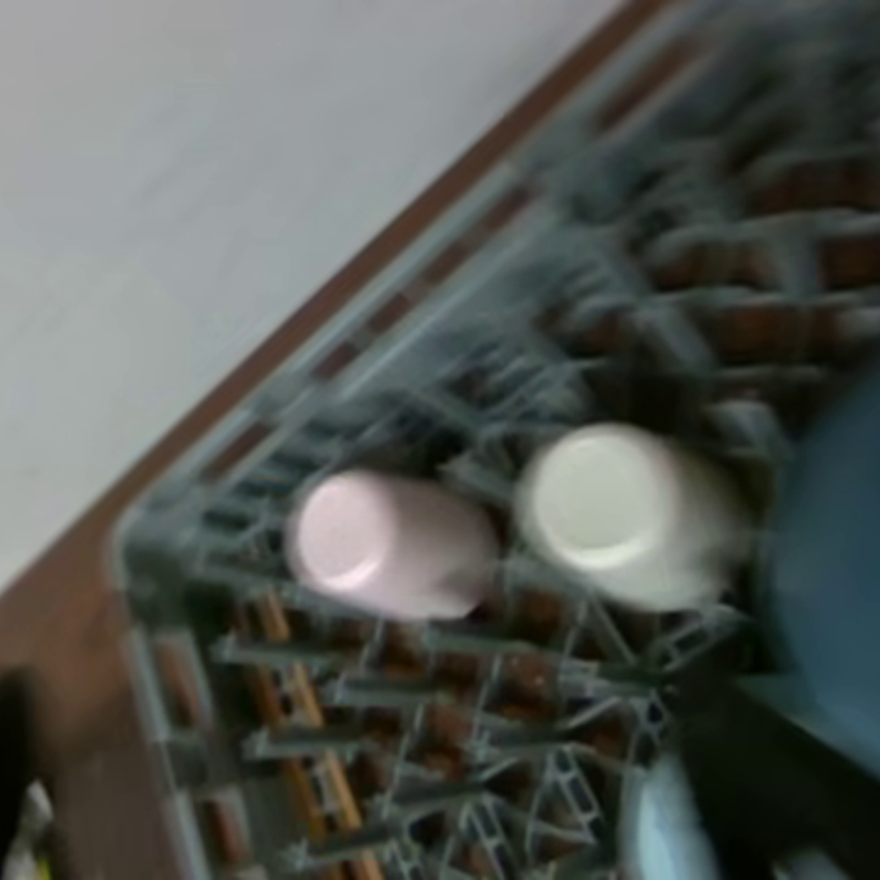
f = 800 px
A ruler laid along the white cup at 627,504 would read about 9.0 centimeters.
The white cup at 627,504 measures 6.0 centimeters across.
